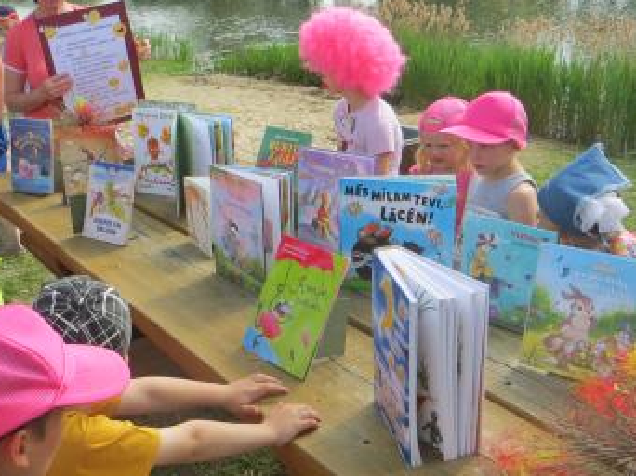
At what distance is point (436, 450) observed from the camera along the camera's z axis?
1.50 meters

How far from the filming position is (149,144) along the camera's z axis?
9.72 ft

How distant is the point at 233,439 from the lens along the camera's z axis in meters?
1.67

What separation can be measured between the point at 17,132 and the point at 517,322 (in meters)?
2.25

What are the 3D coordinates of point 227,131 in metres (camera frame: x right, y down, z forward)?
(-0.32, -0.38, 2.73)

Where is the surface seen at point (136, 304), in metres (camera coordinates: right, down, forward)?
(-0.52, 0.19, 2.22)

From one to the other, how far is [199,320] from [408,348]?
33.7 inches

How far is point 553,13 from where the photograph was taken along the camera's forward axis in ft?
53.5

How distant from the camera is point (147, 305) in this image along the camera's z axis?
2.21m

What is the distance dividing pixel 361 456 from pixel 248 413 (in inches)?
11.7

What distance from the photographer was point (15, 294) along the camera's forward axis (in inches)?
166

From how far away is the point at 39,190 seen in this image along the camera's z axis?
3275 mm

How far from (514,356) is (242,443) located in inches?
26.5

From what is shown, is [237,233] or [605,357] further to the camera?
[237,233]

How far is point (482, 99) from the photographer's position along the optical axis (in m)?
2.71

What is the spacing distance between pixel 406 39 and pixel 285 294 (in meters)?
8.29

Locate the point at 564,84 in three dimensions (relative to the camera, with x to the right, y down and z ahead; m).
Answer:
(2.32, -1.46, 7.72)

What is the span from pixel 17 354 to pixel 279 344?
72cm

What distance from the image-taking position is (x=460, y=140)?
9.92ft

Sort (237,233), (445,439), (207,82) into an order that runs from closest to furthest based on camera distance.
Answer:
1. (445,439)
2. (237,233)
3. (207,82)

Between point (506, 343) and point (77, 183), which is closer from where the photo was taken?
point (506, 343)

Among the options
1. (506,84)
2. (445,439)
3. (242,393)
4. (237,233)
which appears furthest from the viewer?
(506,84)
